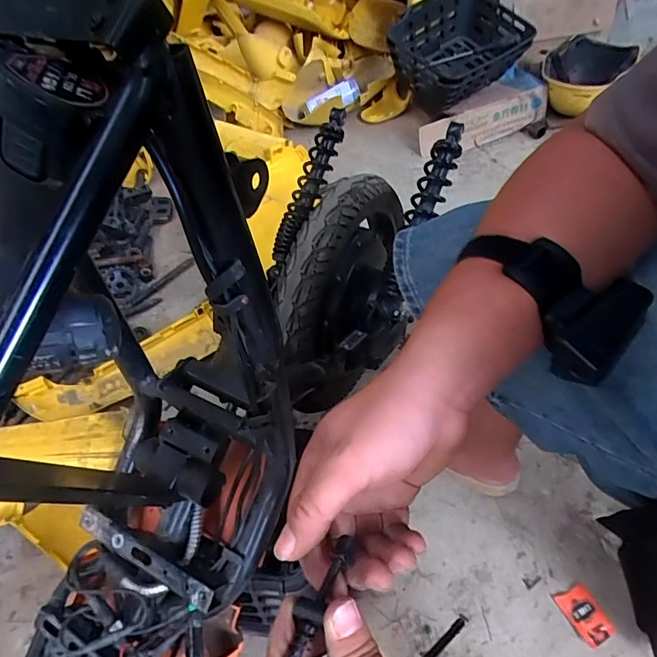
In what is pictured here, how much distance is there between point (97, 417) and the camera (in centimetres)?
63.6

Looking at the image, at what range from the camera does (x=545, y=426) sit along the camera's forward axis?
0.424m

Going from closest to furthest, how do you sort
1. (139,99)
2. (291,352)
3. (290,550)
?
(139,99) < (290,550) < (291,352)

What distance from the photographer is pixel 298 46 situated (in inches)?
58.93

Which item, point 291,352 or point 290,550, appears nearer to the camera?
point 290,550

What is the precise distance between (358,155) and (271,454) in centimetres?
105.5

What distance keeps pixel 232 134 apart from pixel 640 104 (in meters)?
1.066

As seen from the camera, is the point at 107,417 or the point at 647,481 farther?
the point at 107,417

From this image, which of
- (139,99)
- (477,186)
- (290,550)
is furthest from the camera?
(477,186)

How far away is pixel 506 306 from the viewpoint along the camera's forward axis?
283 millimetres

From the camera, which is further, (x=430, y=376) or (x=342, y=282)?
(x=342, y=282)

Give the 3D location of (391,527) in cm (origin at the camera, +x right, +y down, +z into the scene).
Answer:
(4.0, 12.5, 29.4)

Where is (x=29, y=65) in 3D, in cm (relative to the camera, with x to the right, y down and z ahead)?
(-13.1, -11.5, 20.5)

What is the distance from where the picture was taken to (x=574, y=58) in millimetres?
1299

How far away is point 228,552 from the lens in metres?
0.492

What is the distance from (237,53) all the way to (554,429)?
150.7cm

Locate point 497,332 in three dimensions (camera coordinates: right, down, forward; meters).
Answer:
(0.101, 0.002, 0.281)

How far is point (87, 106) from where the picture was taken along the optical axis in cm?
20.2

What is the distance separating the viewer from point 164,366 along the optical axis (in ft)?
3.079

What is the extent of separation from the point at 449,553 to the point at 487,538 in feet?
0.214

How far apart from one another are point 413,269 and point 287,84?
114.0cm

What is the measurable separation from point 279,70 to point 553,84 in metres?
0.748

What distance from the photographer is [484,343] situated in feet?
0.909
